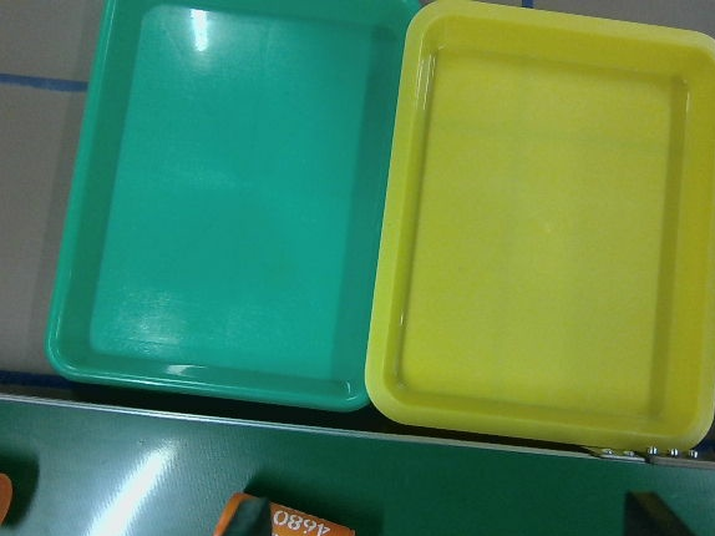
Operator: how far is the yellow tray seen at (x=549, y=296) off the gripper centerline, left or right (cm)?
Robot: right 10.5 centimetres
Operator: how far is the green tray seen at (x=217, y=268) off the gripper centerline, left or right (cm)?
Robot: left 15.8 centimetres
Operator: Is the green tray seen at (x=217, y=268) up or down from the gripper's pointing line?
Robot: up
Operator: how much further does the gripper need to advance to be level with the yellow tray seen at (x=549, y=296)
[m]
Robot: 0.306 metres
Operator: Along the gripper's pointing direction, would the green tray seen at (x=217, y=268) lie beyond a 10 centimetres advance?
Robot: yes
